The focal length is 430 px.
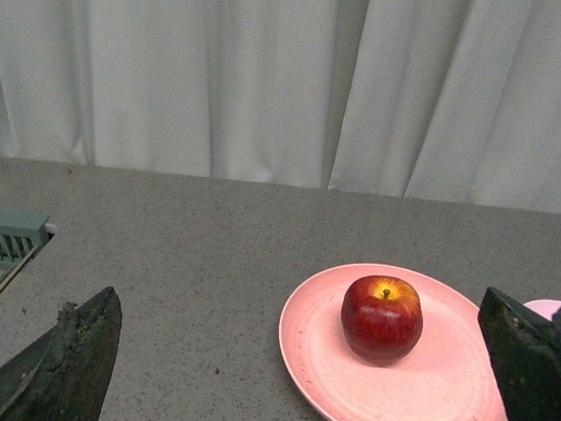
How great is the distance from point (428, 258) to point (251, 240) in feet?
0.80

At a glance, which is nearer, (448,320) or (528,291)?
(448,320)

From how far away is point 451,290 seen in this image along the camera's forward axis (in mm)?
497

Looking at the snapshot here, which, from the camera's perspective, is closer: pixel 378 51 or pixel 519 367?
pixel 519 367

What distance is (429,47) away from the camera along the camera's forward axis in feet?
2.09

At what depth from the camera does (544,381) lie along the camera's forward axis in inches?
3.17

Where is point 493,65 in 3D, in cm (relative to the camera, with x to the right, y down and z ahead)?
(29.6, -20.2, 62.3)

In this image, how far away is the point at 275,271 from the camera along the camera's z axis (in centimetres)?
55.1

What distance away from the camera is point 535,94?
25.62 inches

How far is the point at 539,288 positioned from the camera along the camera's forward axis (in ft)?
1.85

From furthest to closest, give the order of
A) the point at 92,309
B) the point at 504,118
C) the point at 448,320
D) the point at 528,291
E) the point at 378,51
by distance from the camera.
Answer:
the point at 504,118, the point at 378,51, the point at 528,291, the point at 448,320, the point at 92,309

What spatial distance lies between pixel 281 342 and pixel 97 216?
0.37m

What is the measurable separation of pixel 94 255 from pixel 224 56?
1.147 ft

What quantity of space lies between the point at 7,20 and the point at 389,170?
25.32 inches

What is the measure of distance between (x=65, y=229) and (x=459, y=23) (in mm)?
623

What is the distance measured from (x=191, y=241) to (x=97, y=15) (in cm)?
36.5

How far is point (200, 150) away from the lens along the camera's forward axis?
0.74m

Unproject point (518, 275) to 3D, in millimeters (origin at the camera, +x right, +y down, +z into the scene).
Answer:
(315, 86, 587)

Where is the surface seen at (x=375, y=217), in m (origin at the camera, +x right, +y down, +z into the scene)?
(0.148, 0.011, 0.684)

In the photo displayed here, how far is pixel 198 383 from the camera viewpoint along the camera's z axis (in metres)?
0.40

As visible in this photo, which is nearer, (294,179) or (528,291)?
(528,291)

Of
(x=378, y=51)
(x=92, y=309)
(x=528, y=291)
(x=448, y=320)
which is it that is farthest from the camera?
(x=378, y=51)

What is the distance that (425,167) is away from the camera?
28.37 inches
